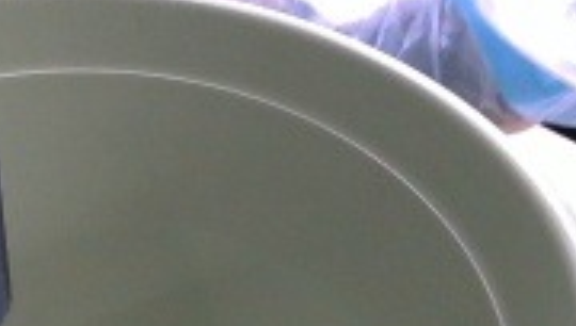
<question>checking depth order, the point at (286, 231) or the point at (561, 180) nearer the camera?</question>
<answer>The point at (286, 231)</answer>
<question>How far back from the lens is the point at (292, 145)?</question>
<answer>9.3 in</answer>
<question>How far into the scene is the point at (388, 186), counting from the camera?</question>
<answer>8.6 in</answer>
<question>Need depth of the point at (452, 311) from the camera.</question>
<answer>7.7 in</answer>
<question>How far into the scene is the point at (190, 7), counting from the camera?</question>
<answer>9.3 in</answer>
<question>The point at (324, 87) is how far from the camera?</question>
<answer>9.1 in</answer>
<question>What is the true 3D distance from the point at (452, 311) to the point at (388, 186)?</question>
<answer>1.7 in</answer>
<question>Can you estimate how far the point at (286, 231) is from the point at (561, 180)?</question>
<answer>15.0 in</answer>
